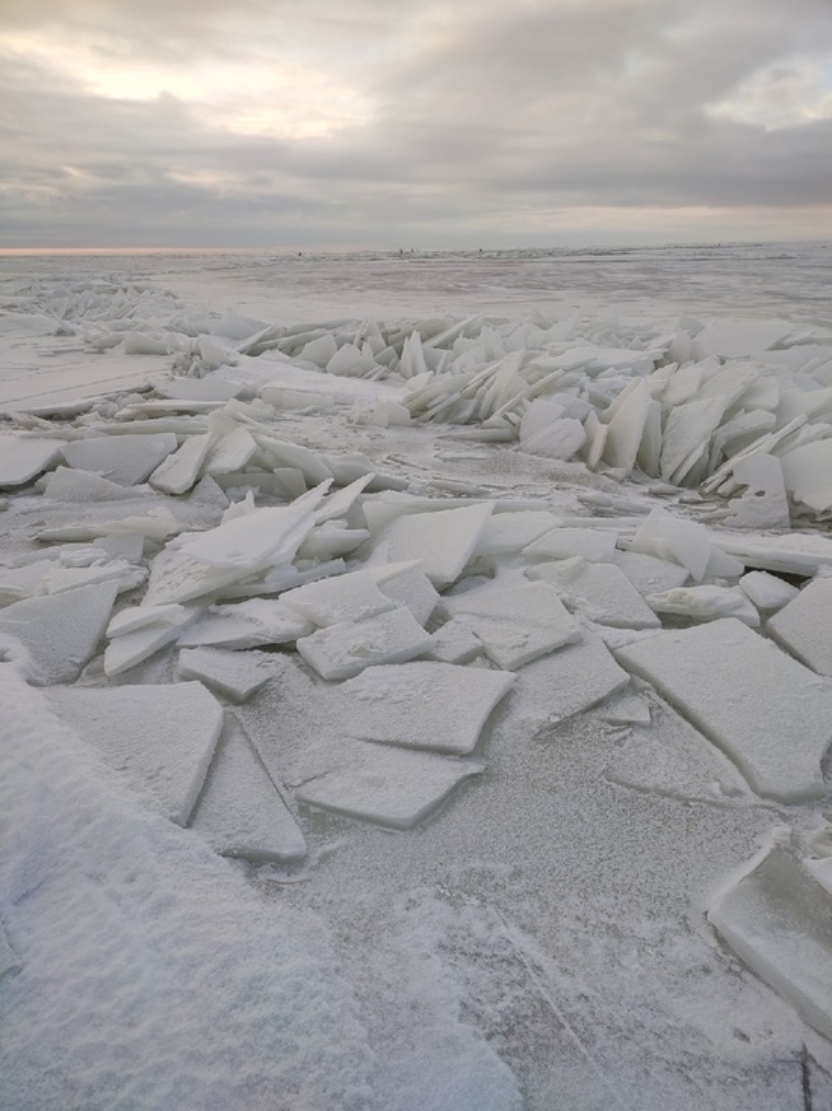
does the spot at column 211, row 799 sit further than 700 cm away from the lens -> No
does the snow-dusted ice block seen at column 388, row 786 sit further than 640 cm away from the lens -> No
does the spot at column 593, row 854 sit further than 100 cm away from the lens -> Yes
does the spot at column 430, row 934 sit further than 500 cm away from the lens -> No
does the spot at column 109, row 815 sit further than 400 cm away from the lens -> No
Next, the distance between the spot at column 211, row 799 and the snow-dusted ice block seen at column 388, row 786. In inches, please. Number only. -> 22.1
